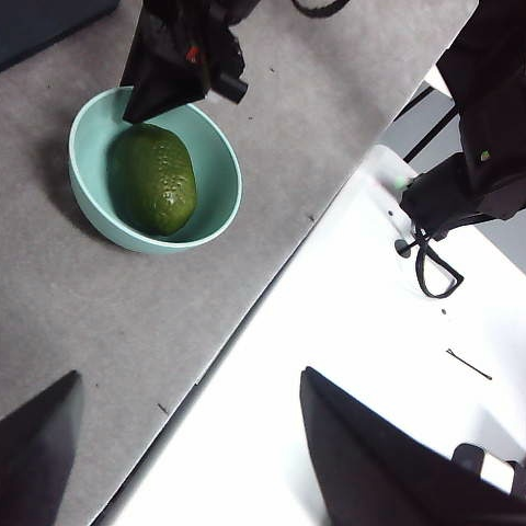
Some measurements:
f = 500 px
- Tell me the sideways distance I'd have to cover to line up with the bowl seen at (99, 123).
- My estimate is 66 mm left.
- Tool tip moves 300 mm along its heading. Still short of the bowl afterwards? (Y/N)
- N.
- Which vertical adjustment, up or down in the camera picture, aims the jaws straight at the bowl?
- Move the hand up.
